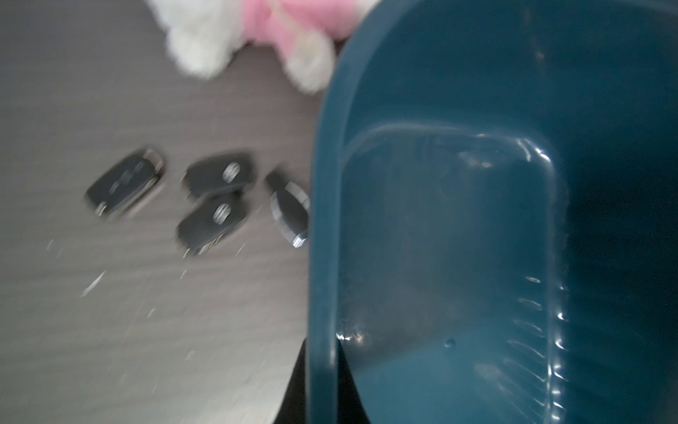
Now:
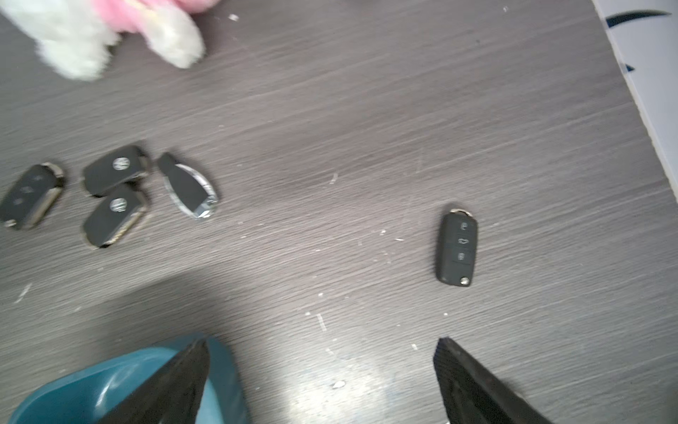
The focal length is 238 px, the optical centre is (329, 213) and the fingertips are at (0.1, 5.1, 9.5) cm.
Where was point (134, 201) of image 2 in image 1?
[238, 212]
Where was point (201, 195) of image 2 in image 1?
[307, 221]
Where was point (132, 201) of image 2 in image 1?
[236, 212]
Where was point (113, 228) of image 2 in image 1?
[211, 234]
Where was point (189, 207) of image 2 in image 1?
[293, 231]
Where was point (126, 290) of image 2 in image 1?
[208, 302]
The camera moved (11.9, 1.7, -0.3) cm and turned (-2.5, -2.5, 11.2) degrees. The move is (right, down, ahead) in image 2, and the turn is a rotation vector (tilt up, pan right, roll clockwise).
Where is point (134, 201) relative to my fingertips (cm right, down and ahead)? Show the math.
Same point in image 1: (238, 212)
Lens distortion: small
With the camera's turn undone = (238, 212) rotated by (2.5, 2.5, -11.2) degrees = (250, 218)
Disparity in x = 250 - 134 = 116 px
Pixels from centre = 250 - 329 = -79 px
Depth = (focal length * move right - pixels from centre * move ahead) / disparity = (238 * 11.9 - (-79) * (-0.3)) / 116 = (2832.2 - 23.7) / 116 = 2808.5 / 116 = 24.2 cm
Right of the camera = (x - centre x) * depth / focal length = (134 - 329) * 24.2 / 238 = -19.8 cm
Down from the camera = (y - centre y) * depth / focal length = (201 - 213) * 24.2 / 238 = -1.2 cm
From the fingertips = (right, down, depth) - fingertips = (-19.8, -1.2, 24.2) - (0.1, 5.1, 9.5) = (-19.9, -6.3, 14.7) cm
Between the fingers? no
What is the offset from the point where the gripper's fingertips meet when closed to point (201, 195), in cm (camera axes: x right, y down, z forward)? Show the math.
Same point in image 1: (307, 221)
Lens distortion: small
With the camera's turn undone = (307, 221) rotated by (2.5, 2.5, -11.2) degrees = (318, 214)
Disparity in x = 318 - 201 = 117 px
Pixels from centre = 318 - 329 = -11 px
Depth = (focal length * move right - pixels from centre * move ahead) / disparity = (238 * 11.9 - (-11) * (-0.3)) / 117 = (2832.2 - 3.3) / 117 = 2828.9 / 117 = 24.2 cm
Right of the camera ~ -13.0 cm
Down from the camera ~ -1.6 cm
From the fingertips = (right, down, depth) - fingertips = (-13.0, -1.6, 24.2) - (0.1, 5.1, 9.5) = (-13.1, -6.7, 14.7) cm
Between the fingers? no
